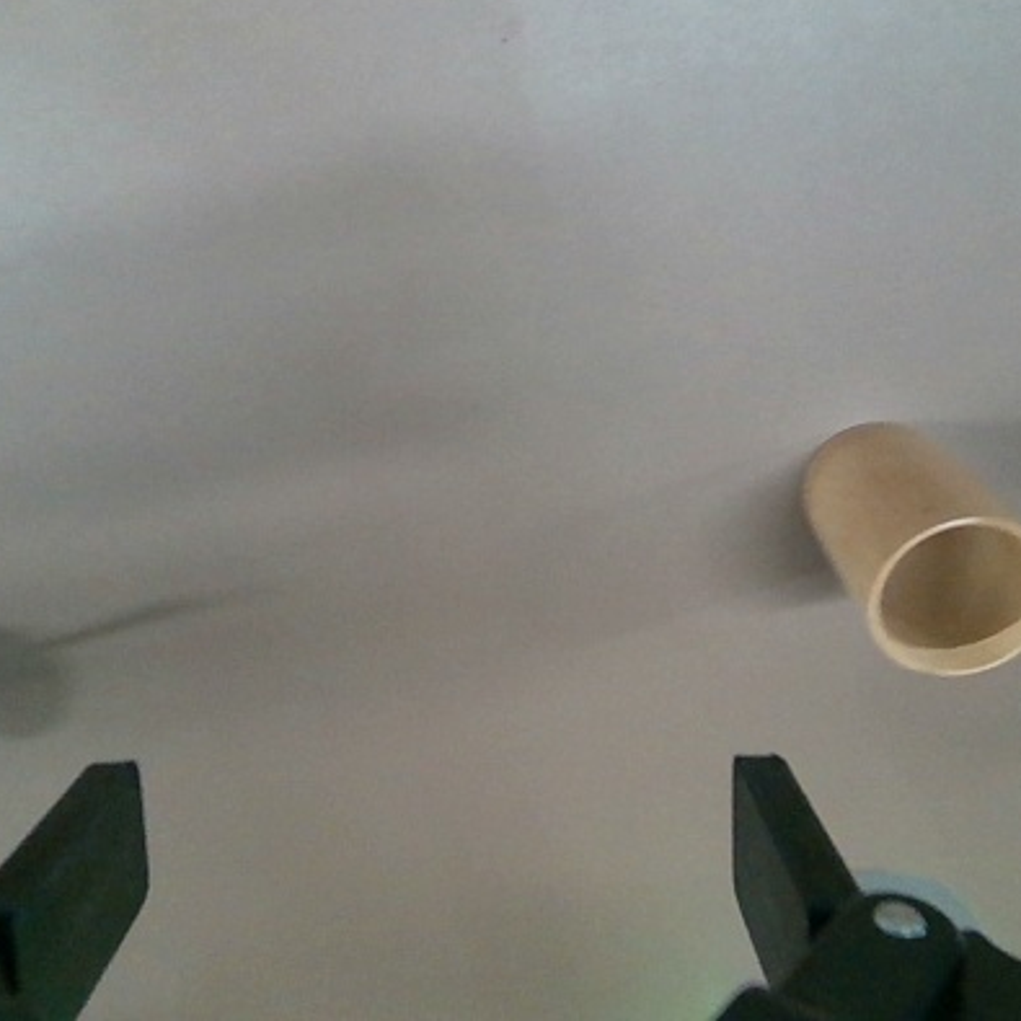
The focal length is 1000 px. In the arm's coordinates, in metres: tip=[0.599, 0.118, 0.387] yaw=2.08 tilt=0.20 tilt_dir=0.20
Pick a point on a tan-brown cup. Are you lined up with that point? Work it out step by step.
Tan-brown cup: pixel (952, 580)
Spot straight below the gripper: (524, 294)
Gap right in the image ≈ 0.218 m
Gap up in the image ≈ -0.134 m
Image right, in the arm's axes = (cos(yaw), sin(yaw)) = (cos(2.08), sin(2.08)) = (-0.487, 0.873)
Image up, in the arm's axes = (-sin(yaw), cos(yaw)) = (-0.873, -0.487)
Move = gap right · image right + gap up · image up = 0.218 · (-0.487, 0.873) + (-0.134) · (-0.873, -0.487) = (0.011, 0.256) m
New position = tip + move = (0.599, 0.118) + (0.011, 0.256) = (0.610, 0.374) m
Length of the move = √(0.011² + 0.256²) = 0.256 m
Lined up (within 0.02 m)? 0.256 ≥ 0.02, so no
